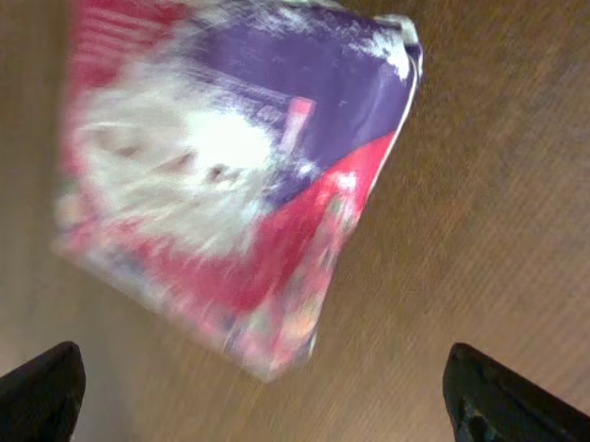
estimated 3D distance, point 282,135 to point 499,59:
8.6 cm.
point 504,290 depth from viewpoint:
16.1 cm.
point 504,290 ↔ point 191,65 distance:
14.1 cm.
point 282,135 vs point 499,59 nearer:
Point 282,135.
